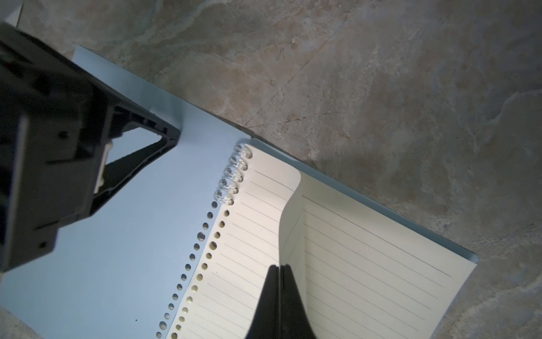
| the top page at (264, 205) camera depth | 15.3 cm |
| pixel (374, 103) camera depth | 14.0 cm |
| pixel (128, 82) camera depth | 16.4 cm |
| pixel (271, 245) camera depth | 15.4 cm |
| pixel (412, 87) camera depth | 13.7 cm |
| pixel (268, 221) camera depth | 15.3 cm |
